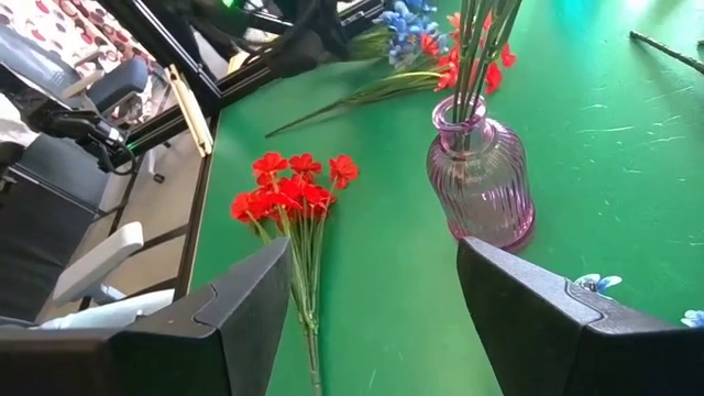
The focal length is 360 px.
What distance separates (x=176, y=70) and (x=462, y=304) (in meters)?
0.554

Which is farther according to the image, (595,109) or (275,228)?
(275,228)

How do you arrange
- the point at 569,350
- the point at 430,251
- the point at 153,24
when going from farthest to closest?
the point at 153,24 → the point at 430,251 → the point at 569,350

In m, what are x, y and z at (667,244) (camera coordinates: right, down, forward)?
(0.203, 0.032, 0.226)

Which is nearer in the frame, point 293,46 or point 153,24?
point 293,46

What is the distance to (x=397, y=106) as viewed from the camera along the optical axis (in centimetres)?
42.2

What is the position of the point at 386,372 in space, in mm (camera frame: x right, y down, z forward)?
(27, 129, 259)

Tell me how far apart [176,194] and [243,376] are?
2494 mm

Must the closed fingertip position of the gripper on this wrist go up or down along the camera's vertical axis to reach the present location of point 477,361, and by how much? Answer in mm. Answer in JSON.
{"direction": "down", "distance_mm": 92}

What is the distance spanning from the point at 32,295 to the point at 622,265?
288.7 centimetres

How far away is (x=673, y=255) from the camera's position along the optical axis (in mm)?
221

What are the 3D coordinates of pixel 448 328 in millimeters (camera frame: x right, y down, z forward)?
(71, 96, 258)

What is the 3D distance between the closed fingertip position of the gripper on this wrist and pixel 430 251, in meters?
0.198

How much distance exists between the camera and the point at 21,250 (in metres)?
2.143

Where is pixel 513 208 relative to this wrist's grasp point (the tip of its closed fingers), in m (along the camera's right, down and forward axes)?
(0.096, -0.010, 0.122)

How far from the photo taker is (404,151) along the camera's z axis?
0.375 m

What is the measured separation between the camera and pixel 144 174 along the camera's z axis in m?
2.705

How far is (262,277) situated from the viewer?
7.7 centimetres

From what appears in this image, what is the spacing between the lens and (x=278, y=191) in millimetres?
354

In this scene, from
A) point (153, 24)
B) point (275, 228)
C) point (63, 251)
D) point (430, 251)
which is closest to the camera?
point (430, 251)

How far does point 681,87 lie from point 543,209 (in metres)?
0.148

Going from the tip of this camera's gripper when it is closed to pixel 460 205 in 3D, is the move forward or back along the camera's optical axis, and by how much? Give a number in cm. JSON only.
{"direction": "forward", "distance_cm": 11.8}

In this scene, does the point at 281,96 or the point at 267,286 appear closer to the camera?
the point at 267,286

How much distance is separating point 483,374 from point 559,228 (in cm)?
11.8

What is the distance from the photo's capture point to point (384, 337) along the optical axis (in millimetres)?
274

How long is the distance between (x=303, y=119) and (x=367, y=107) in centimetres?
9.7

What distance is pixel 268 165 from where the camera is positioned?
35.8 cm
